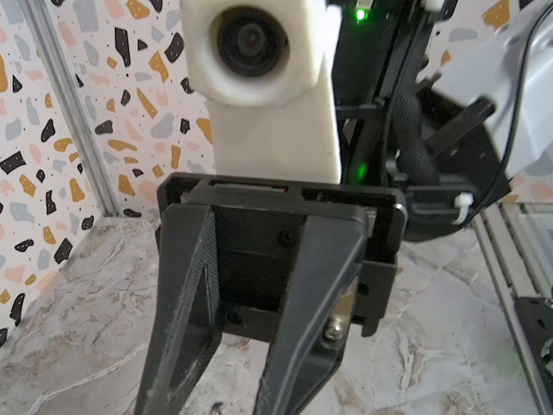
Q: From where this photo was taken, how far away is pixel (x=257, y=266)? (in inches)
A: Close to 6.2 in.
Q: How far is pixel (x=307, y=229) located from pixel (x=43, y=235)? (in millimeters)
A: Estimated: 676 mm.
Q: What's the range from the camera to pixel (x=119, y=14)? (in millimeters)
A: The camera is 631 mm from pixel (x=119, y=14).
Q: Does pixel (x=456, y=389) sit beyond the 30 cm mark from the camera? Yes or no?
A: Yes.
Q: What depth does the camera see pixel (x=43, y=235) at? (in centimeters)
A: That's 62.6 cm.
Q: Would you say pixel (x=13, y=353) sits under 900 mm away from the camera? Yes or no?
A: Yes.
